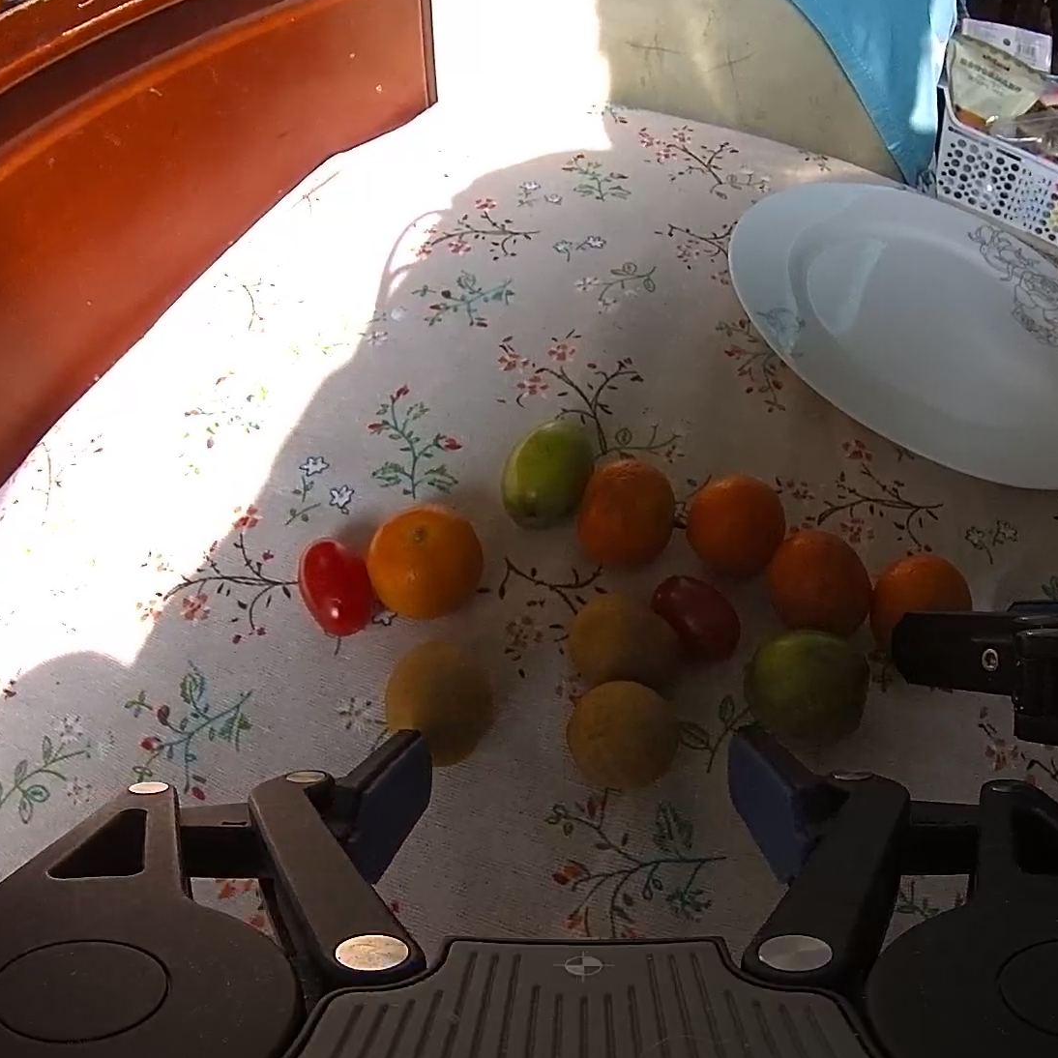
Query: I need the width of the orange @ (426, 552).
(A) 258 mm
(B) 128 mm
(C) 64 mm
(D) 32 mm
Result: D
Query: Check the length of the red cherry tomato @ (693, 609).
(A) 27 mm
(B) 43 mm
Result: A
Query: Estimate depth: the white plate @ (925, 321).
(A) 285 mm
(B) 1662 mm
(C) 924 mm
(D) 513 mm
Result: A
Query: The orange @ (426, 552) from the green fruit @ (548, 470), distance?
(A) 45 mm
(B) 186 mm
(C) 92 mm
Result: A
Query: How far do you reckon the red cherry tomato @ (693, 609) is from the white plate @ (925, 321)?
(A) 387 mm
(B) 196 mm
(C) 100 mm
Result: B
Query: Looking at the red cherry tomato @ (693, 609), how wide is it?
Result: 16 mm.
